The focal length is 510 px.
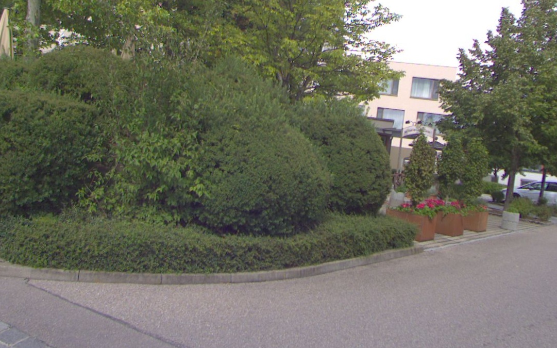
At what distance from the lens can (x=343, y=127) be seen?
25.8 feet

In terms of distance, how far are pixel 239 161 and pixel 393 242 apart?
155 inches

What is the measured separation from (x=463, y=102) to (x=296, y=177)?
1693cm

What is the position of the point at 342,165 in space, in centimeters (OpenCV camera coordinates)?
(96, -13, 773)

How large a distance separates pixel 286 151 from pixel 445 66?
4261 centimetres

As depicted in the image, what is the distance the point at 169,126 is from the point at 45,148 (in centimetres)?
130

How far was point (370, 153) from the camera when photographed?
8.22 meters

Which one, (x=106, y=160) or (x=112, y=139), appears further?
(x=112, y=139)

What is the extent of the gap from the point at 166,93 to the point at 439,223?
835 cm

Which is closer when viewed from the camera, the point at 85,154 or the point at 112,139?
the point at 85,154

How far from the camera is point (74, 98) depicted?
6.20 meters

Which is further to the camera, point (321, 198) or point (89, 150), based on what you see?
point (321, 198)

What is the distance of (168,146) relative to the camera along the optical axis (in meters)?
5.22

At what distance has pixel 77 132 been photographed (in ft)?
17.5

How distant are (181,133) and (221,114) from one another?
0.50 meters

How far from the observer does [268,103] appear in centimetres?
600

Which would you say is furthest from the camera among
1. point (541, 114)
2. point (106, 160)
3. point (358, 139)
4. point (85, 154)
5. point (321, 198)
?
point (541, 114)

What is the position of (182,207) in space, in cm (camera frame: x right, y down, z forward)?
(-110, 37, 578)

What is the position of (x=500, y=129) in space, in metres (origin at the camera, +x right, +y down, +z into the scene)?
(8.64, -1.69, 20.00)

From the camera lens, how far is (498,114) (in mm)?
18662

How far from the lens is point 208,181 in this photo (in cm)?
545

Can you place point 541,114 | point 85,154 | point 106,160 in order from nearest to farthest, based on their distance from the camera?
point 85,154 → point 106,160 → point 541,114

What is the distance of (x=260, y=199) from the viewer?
18.3 feet
